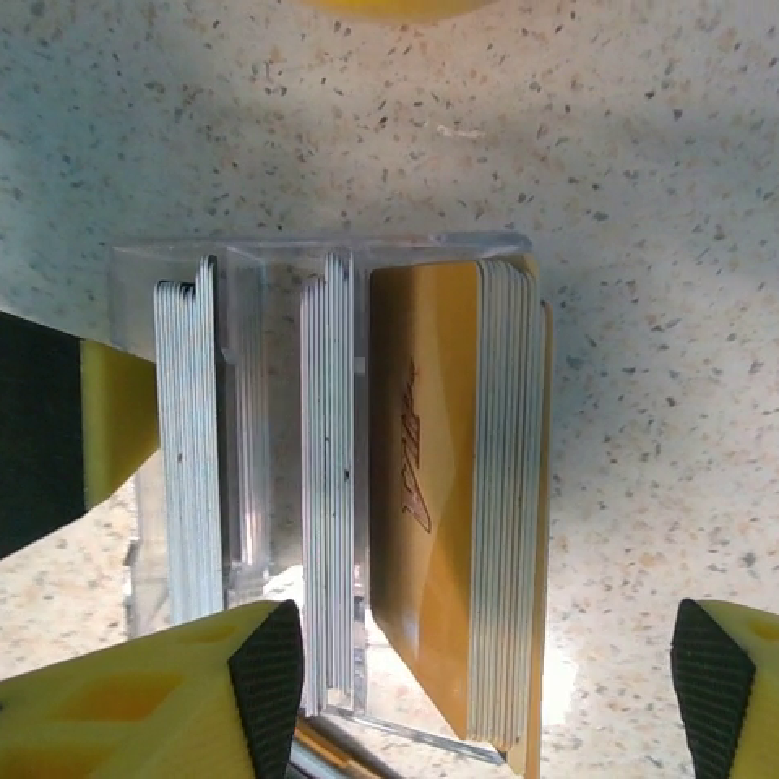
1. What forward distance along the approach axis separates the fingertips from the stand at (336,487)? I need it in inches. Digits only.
1.3
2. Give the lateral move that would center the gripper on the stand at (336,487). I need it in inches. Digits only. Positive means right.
-1.1
